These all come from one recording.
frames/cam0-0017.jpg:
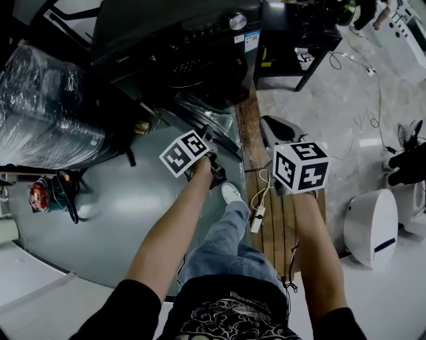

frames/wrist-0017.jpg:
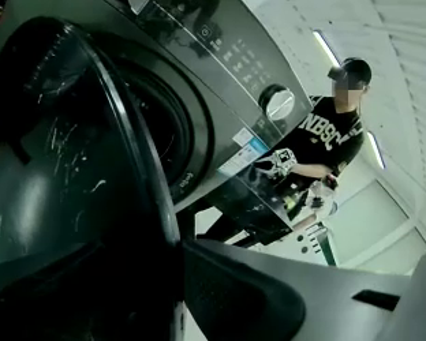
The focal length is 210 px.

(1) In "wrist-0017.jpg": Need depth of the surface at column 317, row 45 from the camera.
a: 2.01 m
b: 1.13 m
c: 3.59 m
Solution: c
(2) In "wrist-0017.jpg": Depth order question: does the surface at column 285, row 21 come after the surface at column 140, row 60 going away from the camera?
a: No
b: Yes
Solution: b
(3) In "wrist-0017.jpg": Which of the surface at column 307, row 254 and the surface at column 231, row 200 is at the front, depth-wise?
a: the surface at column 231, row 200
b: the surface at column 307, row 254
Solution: a
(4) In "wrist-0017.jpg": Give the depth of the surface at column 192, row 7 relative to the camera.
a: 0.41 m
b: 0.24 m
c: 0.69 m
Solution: b
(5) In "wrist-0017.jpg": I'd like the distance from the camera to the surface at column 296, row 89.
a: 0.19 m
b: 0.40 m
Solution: b
